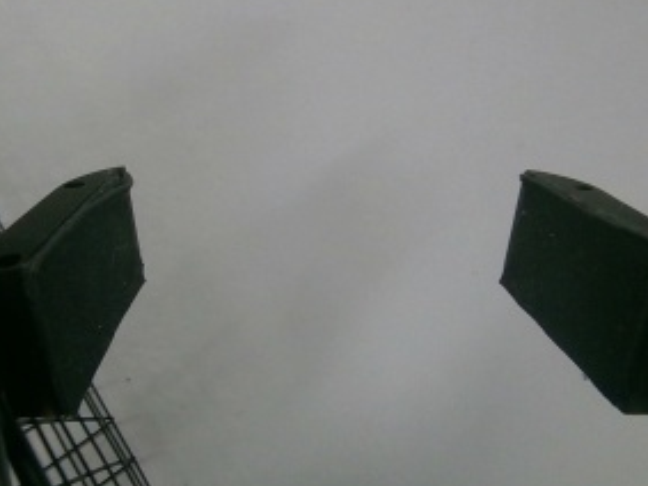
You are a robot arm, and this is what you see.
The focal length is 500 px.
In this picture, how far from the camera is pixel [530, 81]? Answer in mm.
It's about 212 mm away.
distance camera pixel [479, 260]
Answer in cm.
I'd estimate 18.2 cm.
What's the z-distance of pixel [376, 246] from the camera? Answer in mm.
177 mm or so.
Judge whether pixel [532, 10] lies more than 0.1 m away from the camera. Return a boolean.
True
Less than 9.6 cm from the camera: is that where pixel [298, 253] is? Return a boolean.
False
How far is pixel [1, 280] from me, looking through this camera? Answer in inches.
2.6 in or so.
